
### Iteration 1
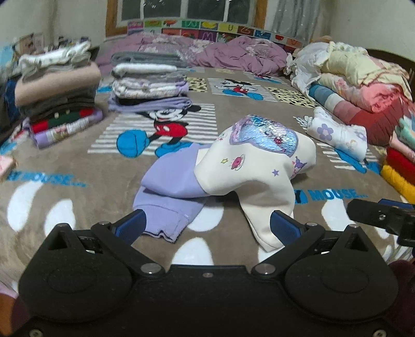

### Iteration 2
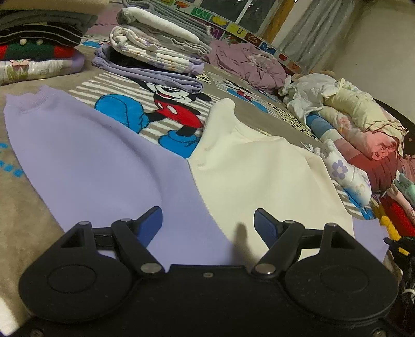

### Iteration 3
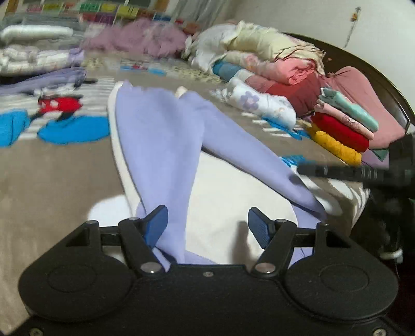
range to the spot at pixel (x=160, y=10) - 127 centimeters
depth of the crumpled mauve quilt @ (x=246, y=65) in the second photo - 130 centimeters
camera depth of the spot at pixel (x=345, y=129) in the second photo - 75 centimeters
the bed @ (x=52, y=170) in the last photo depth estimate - 14 centimeters
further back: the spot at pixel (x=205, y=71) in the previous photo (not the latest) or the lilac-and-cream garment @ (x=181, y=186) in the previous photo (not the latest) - the spot at pixel (x=205, y=71) in the previous photo (not the latest)
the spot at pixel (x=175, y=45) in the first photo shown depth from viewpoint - 133 centimeters
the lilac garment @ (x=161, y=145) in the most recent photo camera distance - 20 centimeters
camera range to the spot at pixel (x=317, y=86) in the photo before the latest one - 96 centimeters
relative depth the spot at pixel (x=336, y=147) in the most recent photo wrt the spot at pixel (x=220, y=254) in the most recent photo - 35 centimeters
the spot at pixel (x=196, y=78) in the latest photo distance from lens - 75 centimeters
